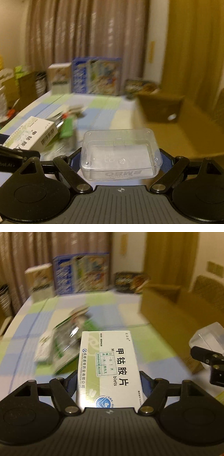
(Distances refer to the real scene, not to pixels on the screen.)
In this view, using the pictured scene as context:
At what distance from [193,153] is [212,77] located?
71.8 centimetres

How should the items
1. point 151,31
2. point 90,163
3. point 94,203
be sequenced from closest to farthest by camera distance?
1. point 94,203
2. point 90,163
3. point 151,31

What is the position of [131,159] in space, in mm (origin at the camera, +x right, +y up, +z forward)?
(17, -41, 103)

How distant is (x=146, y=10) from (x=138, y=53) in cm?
60.4

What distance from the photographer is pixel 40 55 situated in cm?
159.4

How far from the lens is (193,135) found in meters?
0.387

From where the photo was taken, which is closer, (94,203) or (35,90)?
(94,203)

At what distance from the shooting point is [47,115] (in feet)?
1.793

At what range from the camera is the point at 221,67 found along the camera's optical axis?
66.4 centimetres

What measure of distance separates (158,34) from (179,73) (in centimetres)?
39.0

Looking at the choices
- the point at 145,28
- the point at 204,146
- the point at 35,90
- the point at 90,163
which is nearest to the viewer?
the point at 90,163

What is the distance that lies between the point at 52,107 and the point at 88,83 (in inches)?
10.18

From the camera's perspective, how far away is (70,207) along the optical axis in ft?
0.133

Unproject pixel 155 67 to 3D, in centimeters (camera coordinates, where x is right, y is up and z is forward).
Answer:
(34.3, 36.4, 95.1)

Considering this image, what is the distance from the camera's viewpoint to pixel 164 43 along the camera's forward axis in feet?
2.297

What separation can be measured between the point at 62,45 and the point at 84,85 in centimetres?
114.9

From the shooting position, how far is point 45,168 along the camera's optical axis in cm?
7.8

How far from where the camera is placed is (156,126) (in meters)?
0.493

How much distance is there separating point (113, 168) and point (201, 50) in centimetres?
94.1

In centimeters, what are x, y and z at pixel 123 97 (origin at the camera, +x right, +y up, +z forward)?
(6.7, 8.4, 76.2)

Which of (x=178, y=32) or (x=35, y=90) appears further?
(x=35, y=90)

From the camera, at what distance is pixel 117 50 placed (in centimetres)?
148.5
